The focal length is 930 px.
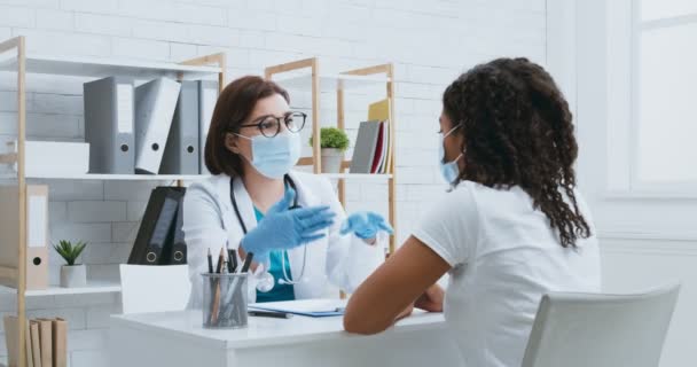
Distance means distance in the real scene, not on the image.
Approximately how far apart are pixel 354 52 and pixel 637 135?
1356mm

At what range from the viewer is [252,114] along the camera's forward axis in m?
2.54

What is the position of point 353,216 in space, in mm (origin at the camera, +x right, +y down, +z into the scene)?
(12, 78, 2221)

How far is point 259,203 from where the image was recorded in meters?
2.55

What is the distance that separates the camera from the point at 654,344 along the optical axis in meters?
1.55

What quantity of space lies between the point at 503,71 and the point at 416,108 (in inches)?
101

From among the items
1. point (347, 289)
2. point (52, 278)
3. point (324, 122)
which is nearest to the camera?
point (347, 289)

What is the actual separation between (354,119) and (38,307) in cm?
156

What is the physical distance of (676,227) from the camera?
3.98 meters

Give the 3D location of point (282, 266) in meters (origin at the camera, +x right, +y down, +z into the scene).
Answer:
(-0.17, 0.22, 2.45)

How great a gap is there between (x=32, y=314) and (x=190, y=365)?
1.80m

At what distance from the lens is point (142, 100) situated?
10.7 ft

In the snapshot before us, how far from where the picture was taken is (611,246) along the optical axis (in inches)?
167

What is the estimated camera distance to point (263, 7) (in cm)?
385

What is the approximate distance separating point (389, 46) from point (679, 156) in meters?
1.38

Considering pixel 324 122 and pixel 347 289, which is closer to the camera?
pixel 347 289

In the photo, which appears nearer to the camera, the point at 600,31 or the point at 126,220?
the point at 126,220

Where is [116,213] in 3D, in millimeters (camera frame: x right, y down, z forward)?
(-865, 113, 3475)

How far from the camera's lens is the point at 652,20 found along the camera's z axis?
420 centimetres

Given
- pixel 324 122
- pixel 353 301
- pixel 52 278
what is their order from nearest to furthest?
pixel 353 301, pixel 52 278, pixel 324 122

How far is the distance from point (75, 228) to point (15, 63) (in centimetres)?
67

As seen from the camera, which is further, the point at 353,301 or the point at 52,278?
the point at 52,278

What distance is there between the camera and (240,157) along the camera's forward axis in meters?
2.60
